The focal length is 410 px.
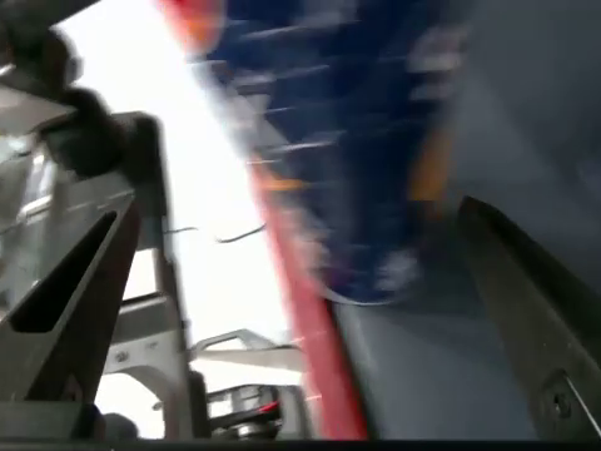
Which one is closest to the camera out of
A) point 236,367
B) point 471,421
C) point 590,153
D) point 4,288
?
point 471,421

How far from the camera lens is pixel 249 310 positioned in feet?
4.136

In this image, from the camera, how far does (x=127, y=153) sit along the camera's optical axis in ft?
1.546

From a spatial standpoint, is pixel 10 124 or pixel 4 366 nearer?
pixel 4 366

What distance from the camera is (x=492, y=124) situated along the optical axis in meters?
0.253

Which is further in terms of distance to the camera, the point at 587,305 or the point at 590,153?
the point at 590,153

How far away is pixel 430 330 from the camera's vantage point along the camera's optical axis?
0.629 feet

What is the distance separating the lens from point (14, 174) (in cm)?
185.9

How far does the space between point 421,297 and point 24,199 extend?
80.97 inches

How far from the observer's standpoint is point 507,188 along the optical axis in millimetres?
228

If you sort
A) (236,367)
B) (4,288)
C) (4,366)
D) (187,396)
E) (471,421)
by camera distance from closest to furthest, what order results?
(4,366)
(471,421)
(187,396)
(236,367)
(4,288)

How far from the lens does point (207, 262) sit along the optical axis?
4.583 ft

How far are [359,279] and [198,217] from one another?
140.3cm

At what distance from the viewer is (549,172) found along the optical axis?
0.228 meters

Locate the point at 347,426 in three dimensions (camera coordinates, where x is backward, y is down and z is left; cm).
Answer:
(-18.1, 8.8, -2.0)

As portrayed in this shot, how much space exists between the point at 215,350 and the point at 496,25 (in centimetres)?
89.7

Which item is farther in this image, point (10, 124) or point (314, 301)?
point (10, 124)

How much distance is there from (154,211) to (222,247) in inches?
38.66

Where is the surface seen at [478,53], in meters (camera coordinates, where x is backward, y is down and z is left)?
(-0.287, -0.116, -0.120)

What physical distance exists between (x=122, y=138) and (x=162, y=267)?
17.0 centimetres

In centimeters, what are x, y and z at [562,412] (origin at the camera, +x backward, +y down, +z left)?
(-8.2, 3.6, -4.9)

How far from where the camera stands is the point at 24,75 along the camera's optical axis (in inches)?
13.38

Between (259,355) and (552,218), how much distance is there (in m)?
0.831
